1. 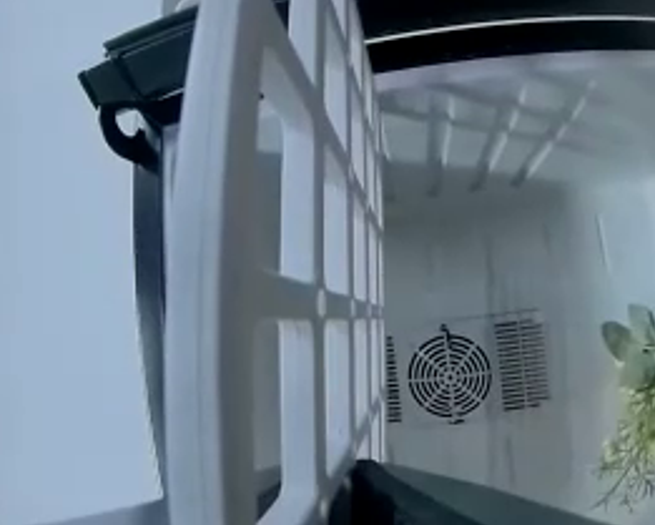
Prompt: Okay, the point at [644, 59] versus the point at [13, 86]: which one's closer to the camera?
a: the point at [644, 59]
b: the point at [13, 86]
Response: a

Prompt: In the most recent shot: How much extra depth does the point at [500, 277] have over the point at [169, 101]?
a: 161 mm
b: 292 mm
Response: a

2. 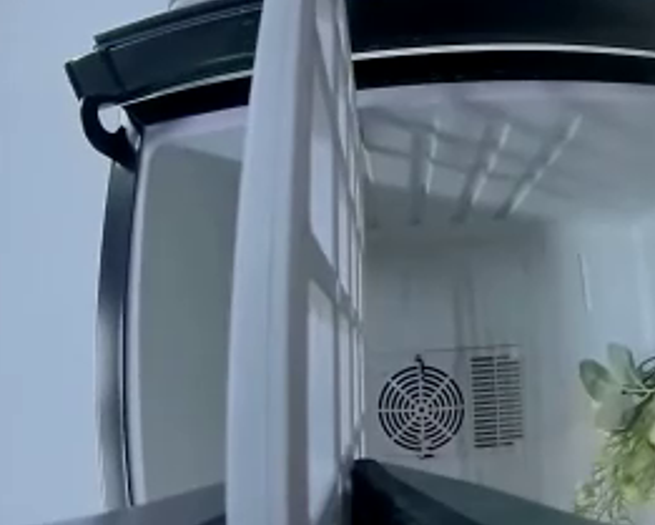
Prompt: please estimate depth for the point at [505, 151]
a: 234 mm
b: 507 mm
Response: a

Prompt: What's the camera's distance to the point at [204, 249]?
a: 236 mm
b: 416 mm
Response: a

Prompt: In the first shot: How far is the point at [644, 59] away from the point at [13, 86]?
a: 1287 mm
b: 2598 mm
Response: a

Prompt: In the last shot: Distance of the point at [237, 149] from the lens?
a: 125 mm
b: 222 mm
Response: b

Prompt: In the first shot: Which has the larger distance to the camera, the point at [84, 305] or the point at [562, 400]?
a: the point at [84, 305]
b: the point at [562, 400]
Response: a

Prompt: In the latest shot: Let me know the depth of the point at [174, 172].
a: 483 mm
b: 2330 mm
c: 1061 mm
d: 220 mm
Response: d

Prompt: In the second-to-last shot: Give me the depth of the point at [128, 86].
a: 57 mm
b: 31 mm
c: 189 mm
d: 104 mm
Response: c

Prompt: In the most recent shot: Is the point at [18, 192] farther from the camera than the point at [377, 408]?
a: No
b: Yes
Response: b

